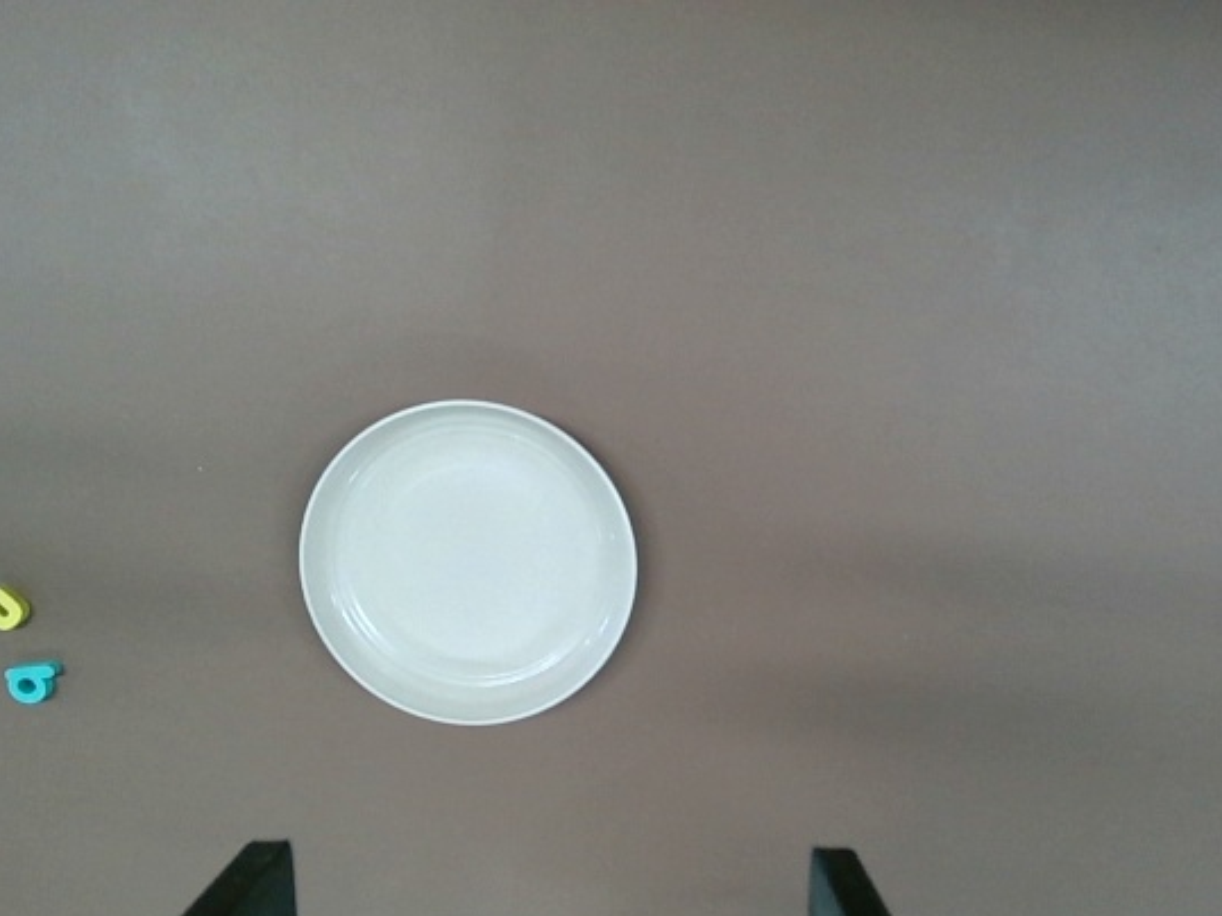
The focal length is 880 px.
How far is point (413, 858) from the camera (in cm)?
59.6
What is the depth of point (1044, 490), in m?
0.531
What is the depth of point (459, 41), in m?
0.473
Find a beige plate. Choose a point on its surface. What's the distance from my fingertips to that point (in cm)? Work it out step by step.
Where the fingertips would meet: pixel (560, 867), depth ≈ 16.4 cm
Beige plate: pixel (465, 561), depth ≈ 53.9 cm
Ahead = object depth - fingertip depth = 53.9 - 16.4 = 37.5 cm
Right of the fingertips ≈ -8.2 cm
Down from the fingertips ≈ -5.2 cm
Total distance = √(ahead² + right² + down²) = √(37.5² + (-8.2)² + (-5.2)²) = 38.7 cm
